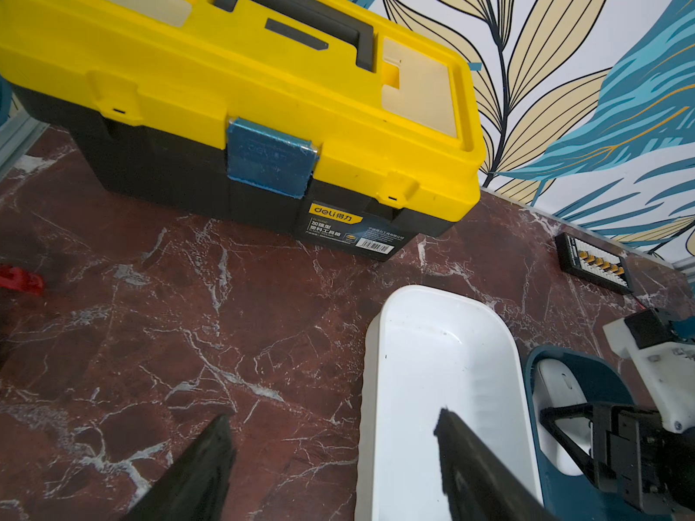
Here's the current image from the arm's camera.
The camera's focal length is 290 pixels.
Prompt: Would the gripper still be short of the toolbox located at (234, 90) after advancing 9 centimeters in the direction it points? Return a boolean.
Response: true

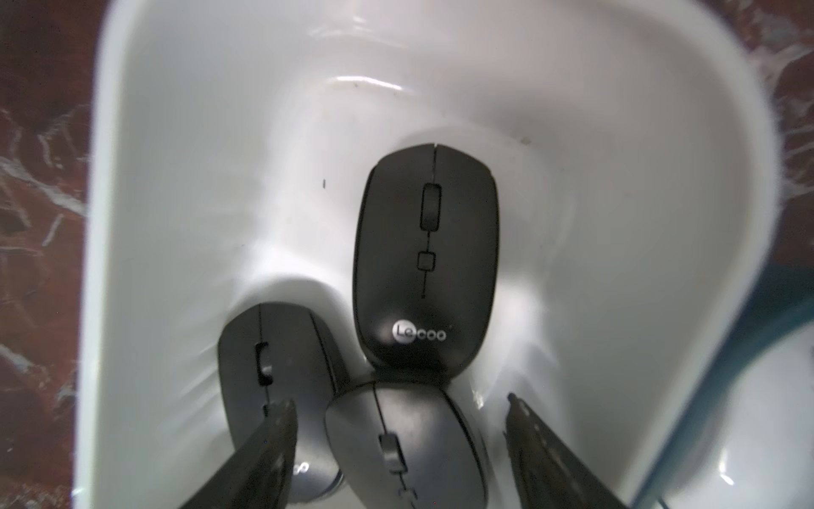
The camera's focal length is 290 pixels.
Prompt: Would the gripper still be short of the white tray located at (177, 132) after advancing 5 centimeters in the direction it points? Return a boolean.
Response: false

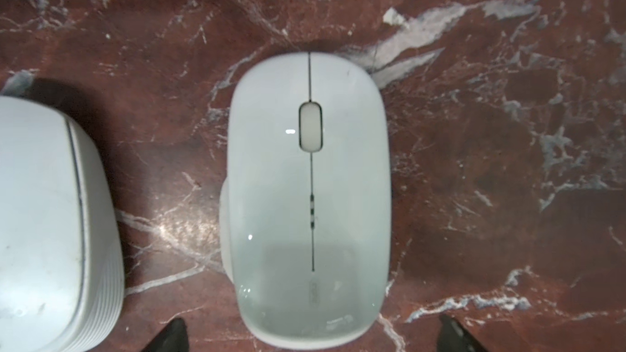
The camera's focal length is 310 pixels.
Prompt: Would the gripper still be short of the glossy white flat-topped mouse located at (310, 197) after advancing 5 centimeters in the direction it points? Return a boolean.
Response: false

